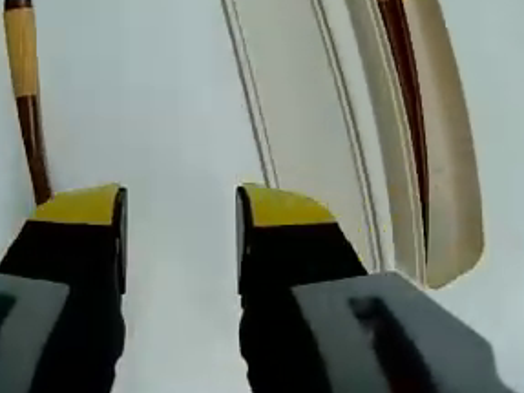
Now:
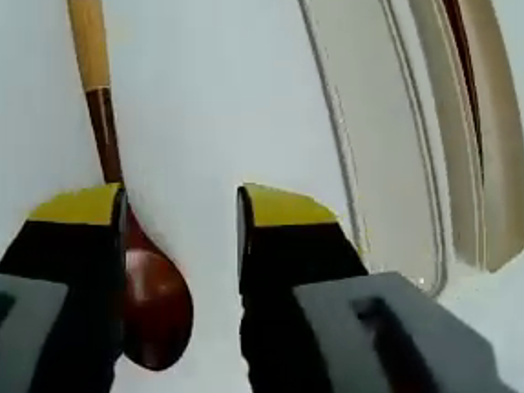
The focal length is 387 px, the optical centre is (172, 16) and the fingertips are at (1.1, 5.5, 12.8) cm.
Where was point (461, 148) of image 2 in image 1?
[398, 160]
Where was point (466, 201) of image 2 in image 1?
[404, 215]
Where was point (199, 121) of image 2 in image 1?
[121, 127]
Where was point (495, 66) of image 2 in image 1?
[443, 74]
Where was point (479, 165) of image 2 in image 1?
[417, 178]
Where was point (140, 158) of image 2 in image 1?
[66, 160]
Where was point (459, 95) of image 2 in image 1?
[395, 105]
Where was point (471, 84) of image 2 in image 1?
[414, 93]
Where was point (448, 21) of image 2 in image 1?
[386, 28]
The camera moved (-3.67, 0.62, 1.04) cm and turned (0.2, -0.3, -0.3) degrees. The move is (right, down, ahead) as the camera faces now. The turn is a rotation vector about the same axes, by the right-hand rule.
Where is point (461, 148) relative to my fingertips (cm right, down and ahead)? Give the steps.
Match in image 1: (398, 160)
Lens distortion: too large to triangulate
Depth ≈ 16.1 cm
Right of the camera ≈ 16.0 cm
Down from the camera ≈ 7.4 cm
From the fingertips = (right, down, depth) - fingertips = (16.0, 7.4, 16.1) - (1.1, 5.5, 12.8) = (14.9, 1.9, 3.3) cm
Is that point where the fingertips would close? no
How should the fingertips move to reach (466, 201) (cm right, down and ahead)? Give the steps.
Match in image 1: (404, 215)
Lens distortion: too large to triangulate
Depth ≈ 15.0 cm
Right of the camera ≈ 16.4 cm
Down from the camera ≈ 10.3 cm
From the fingertips = (right, down, depth) - fingertips = (16.4, 10.3, 15.0) - (1.1, 5.5, 12.8) = (15.3, 4.8, 2.2) cm
Is that point where the fingertips would close? no
